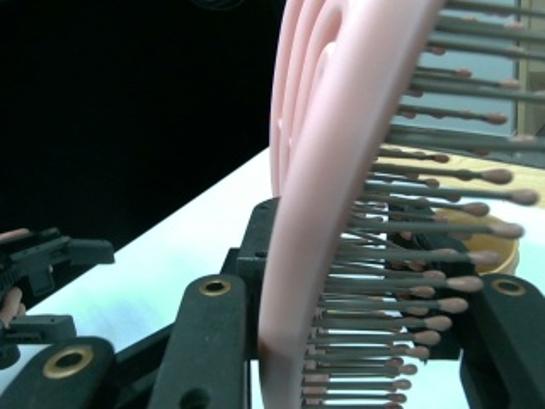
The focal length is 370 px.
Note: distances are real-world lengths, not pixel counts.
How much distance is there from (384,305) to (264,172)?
0.525 meters

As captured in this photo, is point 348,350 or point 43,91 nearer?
point 348,350

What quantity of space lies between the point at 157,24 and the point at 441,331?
4.436ft

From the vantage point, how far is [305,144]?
49 millimetres

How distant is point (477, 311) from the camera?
0.220 ft

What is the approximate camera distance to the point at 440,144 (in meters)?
0.059

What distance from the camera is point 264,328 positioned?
0.062m

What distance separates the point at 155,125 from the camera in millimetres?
1283

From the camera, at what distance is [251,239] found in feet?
0.292

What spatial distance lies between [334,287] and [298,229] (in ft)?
0.080

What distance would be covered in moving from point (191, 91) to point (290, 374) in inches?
54.44

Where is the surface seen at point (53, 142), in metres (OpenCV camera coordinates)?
(-0.606, -0.173, 1.085)

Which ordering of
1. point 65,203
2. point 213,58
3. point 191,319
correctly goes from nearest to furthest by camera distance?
1. point 191,319
2. point 65,203
3. point 213,58

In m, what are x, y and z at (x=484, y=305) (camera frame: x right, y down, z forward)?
(0.039, 0.019, 0.065)

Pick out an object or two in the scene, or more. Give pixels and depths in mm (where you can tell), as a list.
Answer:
- tan cup [493, 244]
- pink hairbrush [321, 212]: 51 mm

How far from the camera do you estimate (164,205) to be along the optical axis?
4.627ft

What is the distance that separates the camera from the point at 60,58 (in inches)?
41.11

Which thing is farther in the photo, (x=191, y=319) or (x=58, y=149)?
(x=58, y=149)
